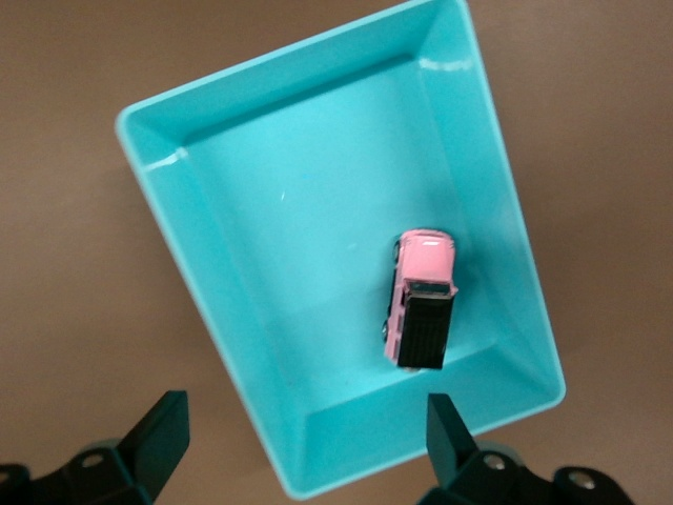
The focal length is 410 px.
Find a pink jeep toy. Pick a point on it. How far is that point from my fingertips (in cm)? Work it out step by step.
Where the fingertips would meet: at (312, 402), depth ≈ 16.4 cm
Pink jeep toy: at (424, 289), depth ≈ 34.8 cm
Forward = object depth − fingertip depth = 34.8 − 16.4 = 18.4 cm
Right of the fingertips ≈ 8.3 cm
Down from the fingertips ≈ -2.9 cm
Distance = √(forward² + right² + down²) = √(18.4² + 8.3² + (-2.9)²) = 20.4 cm
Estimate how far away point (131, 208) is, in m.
0.364
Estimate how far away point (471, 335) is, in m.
0.403
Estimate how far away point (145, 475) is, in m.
0.116
